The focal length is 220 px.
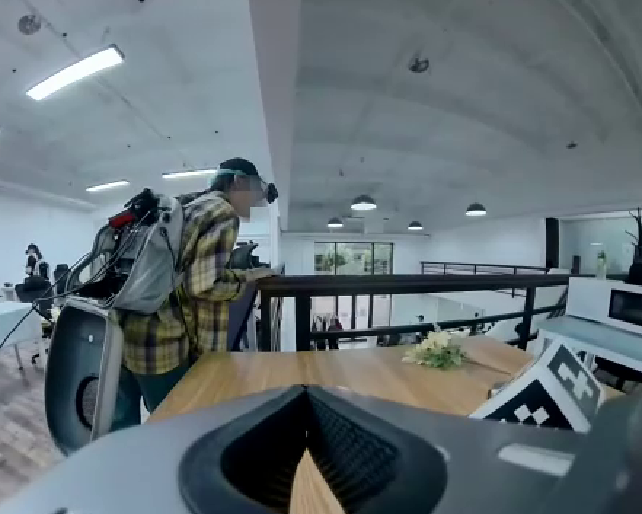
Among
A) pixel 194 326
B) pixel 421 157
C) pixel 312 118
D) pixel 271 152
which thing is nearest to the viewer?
pixel 194 326

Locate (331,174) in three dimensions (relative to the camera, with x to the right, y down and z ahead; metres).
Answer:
(0.274, -2.183, 5.652)

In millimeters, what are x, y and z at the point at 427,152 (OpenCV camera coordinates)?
(2383, -2393, 4543)

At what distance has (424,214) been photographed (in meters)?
7.198

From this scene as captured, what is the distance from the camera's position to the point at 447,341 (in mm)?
619

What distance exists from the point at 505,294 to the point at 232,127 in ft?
24.515

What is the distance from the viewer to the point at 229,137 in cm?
410.9

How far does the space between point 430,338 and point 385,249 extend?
7.414m

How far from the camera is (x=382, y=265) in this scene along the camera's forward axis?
7755mm

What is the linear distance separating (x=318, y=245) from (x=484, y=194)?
222.40 inches

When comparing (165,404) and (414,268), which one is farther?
(414,268)

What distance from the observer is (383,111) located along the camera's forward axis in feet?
11.131

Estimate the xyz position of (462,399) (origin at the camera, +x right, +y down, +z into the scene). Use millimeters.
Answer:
(347, 334, 413)

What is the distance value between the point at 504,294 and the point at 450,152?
3.863 m

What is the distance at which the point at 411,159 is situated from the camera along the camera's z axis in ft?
16.020

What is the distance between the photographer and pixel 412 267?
783.2 centimetres

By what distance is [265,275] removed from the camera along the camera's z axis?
0.828m

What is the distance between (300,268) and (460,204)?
5760 millimetres

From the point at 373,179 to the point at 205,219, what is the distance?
5942mm

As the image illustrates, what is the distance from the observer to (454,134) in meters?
3.808

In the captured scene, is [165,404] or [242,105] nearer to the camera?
[165,404]

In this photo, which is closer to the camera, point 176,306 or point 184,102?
point 176,306

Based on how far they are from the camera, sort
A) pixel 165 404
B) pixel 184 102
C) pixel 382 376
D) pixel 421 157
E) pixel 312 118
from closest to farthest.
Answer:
pixel 165 404, pixel 382 376, pixel 184 102, pixel 312 118, pixel 421 157
